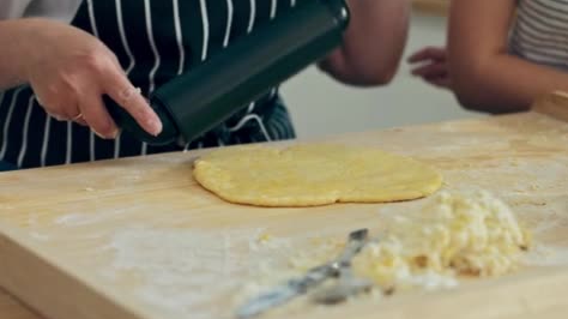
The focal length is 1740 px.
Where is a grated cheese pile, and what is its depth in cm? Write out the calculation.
Pixel: (446, 244)
Edges: (354, 265), (520, 226)
Size in pixels = √((520 − 354)² + (265 − 226)²) = 171 px
Real size ≈ 15.4 cm
Depth = focal length × real size / size in pixels = 1740 × 15.4 / 171 = 156.7 cm
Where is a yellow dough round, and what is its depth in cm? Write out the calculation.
Pixel: (314, 175)
Edges: (194, 173), (441, 178)
Size in pixels = √((441 − 194)² + (178 − 173)²) = 247 px
Real size ≈ 26.3 cm
Depth = focal length × real size / size in pixels = 1740 × 26.3 / 247 = 185.3 cm
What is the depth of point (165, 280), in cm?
153.6
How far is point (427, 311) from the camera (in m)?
1.444
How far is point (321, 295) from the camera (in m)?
1.486
